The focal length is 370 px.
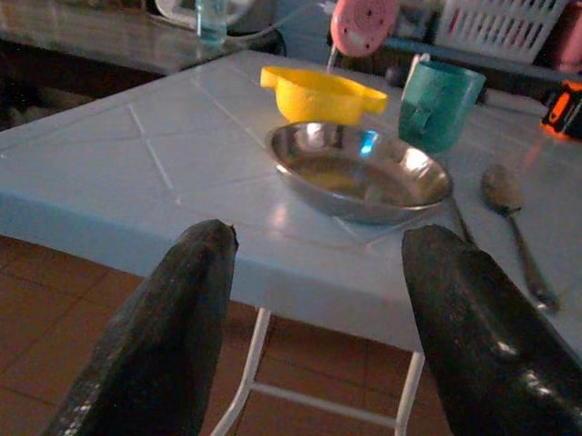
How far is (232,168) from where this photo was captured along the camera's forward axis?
32.5 cm

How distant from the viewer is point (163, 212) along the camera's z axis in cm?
25.5

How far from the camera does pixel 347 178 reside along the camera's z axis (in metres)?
0.34

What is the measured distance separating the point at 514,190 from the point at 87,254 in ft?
1.20

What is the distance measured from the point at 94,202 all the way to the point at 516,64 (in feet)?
2.90

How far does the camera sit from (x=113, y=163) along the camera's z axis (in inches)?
11.80

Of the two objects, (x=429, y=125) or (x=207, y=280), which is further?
(x=429, y=125)

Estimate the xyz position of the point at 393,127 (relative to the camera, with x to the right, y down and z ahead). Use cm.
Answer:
(13.8, -11.8, 50.6)

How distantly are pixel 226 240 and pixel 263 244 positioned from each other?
150 millimetres

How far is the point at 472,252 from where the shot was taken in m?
0.08

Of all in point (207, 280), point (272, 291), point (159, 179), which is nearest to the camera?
point (207, 280)

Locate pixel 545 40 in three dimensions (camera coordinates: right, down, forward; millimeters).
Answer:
(527, -362, 775)

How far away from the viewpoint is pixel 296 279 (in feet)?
0.74

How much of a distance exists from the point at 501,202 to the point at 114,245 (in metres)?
0.33

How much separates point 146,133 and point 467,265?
348mm

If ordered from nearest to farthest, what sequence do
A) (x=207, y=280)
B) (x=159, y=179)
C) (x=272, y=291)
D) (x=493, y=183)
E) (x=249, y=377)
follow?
1. (x=207, y=280)
2. (x=272, y=291)
3. (x=159, y=179)
4. (x=493, y=183)
5. (x=249, y=377)

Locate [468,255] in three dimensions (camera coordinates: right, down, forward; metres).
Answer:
(0.036, 0.009, 0.076)

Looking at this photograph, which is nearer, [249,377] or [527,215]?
[527,215]

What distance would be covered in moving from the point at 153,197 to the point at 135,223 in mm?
36

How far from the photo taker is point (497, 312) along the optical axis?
62mm

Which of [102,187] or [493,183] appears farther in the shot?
[493,183]

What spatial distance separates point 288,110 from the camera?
0.40 m

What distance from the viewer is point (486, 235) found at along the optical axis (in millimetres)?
304
